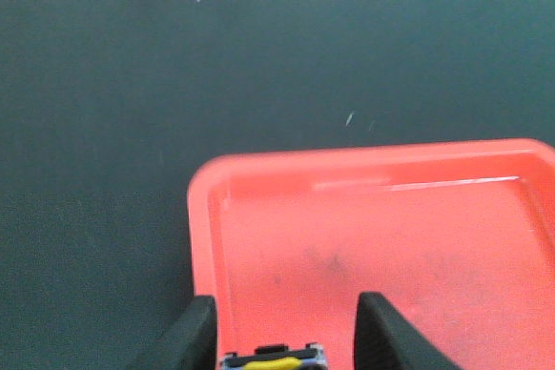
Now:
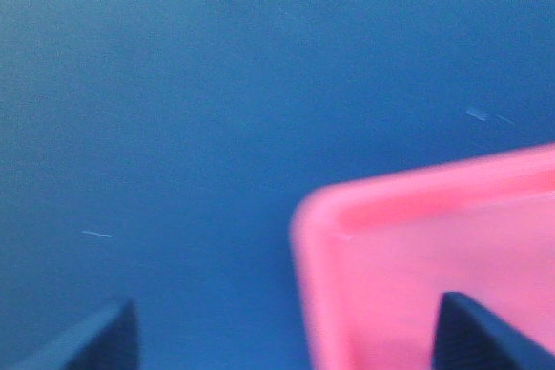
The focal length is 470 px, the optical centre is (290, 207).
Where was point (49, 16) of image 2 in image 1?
out of view
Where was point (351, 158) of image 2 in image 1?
[240, 137]
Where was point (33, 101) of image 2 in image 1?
out of view
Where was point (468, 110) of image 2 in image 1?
[343, 110]
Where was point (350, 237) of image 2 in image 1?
[235, 205]
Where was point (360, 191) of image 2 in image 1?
[248, 163]
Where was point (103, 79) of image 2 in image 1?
out of view
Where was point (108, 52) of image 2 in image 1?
out of view
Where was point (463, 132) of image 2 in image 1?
[338, 127]
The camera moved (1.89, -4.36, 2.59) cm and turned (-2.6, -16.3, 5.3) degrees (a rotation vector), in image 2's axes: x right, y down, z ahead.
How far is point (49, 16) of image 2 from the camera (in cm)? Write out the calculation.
In image 1: out of view, so can't triangulate
Depth ≈ 53.7 cm
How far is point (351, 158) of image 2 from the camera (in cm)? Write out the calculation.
In image 1: (240, 137)
Lens distortion: small
Corrected for the turn = (240, 137) rotated by (2.6, 16.3, -5.3) degrees = (367, 113)
Parallax in y = 113 - 158 = -45 px
Pixels from centre = 113 - 207 = -94 px
Depth = (focal length * move down - pixels from centre * move ahead) / parallax = (470 * (-4.36) - (-94) * 2.59) / (-45) = (-2049.2 - (-243.46)) / (-45) = -1805.74 / (-45) = 40.1 cm
